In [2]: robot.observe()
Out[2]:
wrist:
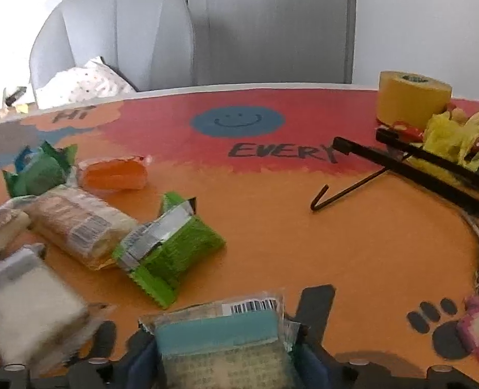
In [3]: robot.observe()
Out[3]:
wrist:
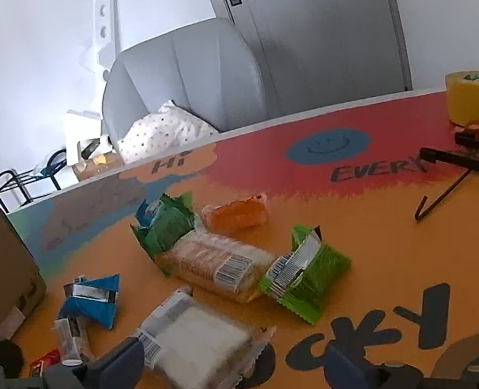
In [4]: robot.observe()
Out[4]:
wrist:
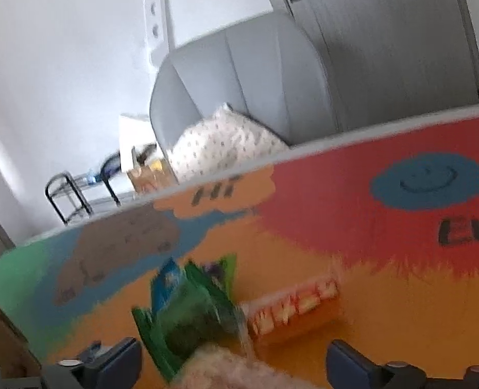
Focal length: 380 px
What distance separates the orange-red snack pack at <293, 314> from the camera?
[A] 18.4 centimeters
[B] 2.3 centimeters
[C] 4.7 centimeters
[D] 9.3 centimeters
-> A
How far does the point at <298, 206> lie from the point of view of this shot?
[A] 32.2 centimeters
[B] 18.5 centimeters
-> A
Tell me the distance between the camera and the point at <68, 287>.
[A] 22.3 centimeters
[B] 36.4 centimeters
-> B
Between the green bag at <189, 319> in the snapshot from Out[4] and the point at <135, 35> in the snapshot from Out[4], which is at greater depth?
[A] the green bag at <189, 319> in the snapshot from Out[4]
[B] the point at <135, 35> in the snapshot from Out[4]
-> B
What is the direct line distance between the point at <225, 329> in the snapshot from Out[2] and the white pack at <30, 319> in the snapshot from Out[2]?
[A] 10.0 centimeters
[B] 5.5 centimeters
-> A
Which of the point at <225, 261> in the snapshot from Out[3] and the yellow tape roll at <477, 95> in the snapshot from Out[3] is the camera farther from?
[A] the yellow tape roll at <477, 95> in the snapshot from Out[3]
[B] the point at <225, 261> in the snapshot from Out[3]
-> A
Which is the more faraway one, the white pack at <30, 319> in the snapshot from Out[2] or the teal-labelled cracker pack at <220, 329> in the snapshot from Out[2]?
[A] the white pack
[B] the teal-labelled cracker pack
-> A
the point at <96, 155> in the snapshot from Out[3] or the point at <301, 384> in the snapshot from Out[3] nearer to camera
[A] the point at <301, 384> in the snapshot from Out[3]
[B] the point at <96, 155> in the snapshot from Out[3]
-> A
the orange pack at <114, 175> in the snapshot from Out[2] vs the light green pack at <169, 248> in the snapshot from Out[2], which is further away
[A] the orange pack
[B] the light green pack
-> A
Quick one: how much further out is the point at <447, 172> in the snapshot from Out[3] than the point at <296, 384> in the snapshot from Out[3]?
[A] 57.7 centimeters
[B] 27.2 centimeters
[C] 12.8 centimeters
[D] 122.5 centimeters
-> C
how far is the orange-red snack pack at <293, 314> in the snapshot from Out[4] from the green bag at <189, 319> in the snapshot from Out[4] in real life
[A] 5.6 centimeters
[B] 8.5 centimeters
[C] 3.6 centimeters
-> A
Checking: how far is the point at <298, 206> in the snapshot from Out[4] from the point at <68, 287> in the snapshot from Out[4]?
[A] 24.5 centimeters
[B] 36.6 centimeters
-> A
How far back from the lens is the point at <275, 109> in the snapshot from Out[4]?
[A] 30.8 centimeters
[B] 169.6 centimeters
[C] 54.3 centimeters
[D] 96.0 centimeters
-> D
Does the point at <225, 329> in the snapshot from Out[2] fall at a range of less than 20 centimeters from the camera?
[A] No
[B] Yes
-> B
